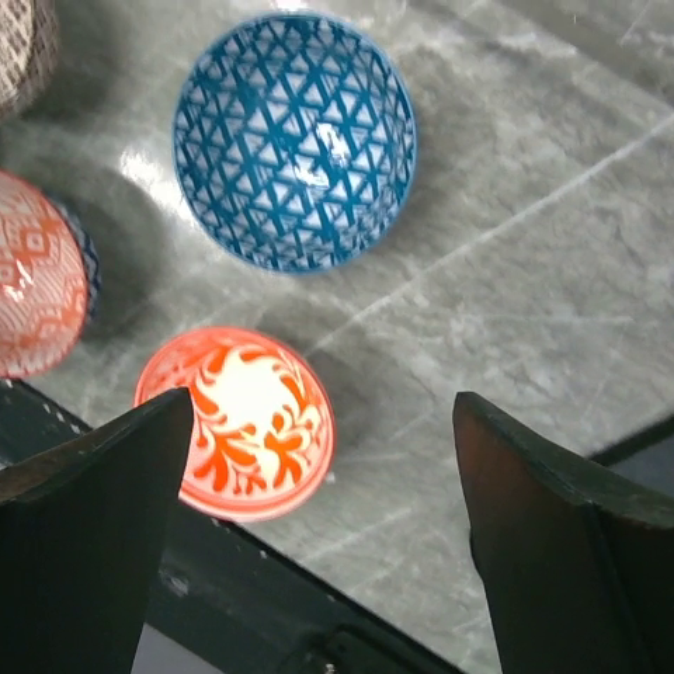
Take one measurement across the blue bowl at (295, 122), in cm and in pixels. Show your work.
Physical span ≈ 11.6 cm
Edges: (174, 142), (416, 142)
Span in pixels = 416 − 174 = 242 px
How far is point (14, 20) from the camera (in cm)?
27.1
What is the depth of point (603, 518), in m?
0.067
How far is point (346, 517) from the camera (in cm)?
37.6
